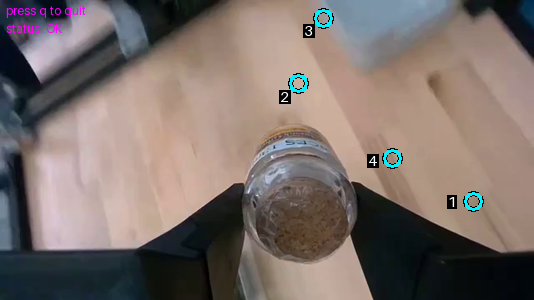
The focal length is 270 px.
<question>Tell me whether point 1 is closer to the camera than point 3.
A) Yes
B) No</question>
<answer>A</answer>
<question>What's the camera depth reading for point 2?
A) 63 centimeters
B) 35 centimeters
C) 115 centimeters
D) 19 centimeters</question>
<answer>B</answer>
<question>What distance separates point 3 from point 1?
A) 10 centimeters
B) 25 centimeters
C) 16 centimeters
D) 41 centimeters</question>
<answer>B</answer>
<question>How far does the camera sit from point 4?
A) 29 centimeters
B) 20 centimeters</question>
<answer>A</answer>
